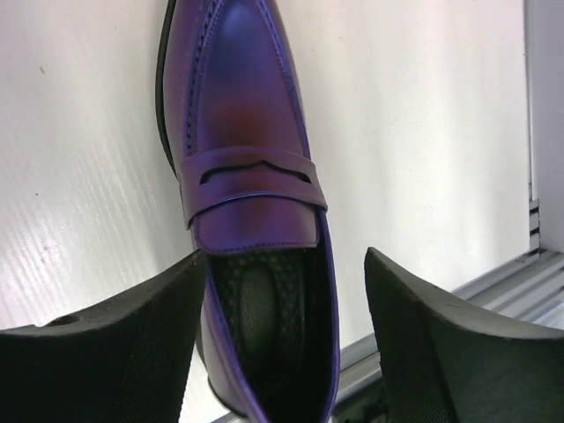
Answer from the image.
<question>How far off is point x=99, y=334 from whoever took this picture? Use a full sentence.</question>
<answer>The scene depth at point x=99, y=334 is 6.6 cm.</answer>
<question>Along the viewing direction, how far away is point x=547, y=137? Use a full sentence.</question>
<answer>From where the picture was taken, point x=547, y=137 is about 43.3 cm away.</answer>
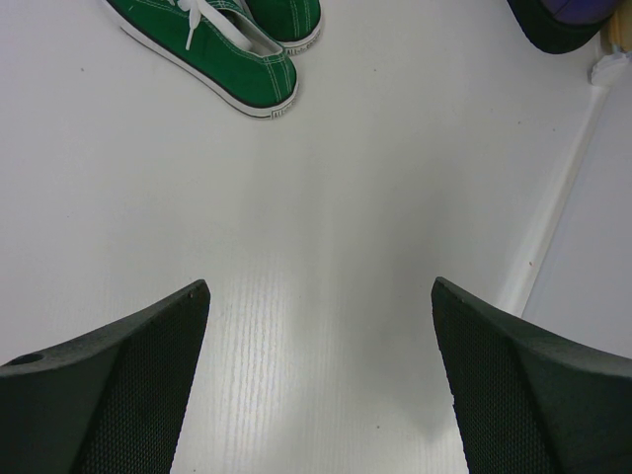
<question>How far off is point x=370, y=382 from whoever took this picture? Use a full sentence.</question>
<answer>The scene depth at point x=370, y=382 is 33.4 cm.</answer>
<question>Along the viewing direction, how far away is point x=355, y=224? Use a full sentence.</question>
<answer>From where the picture was taken, point x=355, y=224 is about 35.3 cm away.</answer>
